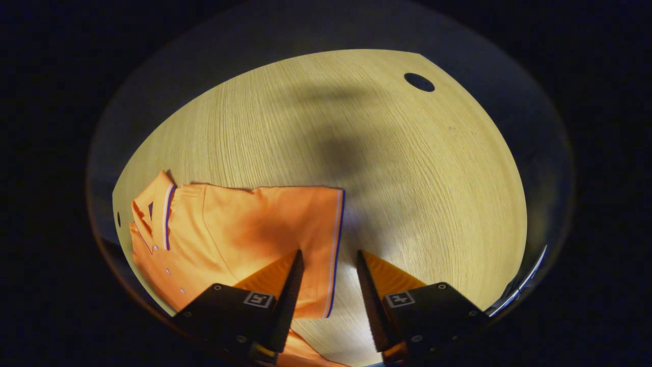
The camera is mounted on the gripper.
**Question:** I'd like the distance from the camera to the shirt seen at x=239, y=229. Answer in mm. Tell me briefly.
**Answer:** Roughly 138 mm.

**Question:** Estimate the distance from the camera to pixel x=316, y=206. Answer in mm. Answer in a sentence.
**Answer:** It's roughly 142 mm from the lens.

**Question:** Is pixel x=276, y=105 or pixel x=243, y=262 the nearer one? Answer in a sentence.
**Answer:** Pixel x=243, y=262 sits closer.

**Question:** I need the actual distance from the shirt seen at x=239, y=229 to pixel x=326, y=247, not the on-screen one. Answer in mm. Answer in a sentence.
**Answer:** It comes to 86 mm.

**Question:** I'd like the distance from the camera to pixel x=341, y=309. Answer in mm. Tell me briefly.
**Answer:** About 125 mm.

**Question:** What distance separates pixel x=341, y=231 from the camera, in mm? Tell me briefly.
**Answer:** Estimated at 138 mm.

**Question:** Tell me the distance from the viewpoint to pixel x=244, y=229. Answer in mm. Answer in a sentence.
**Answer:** I'd estimate 138 mm.

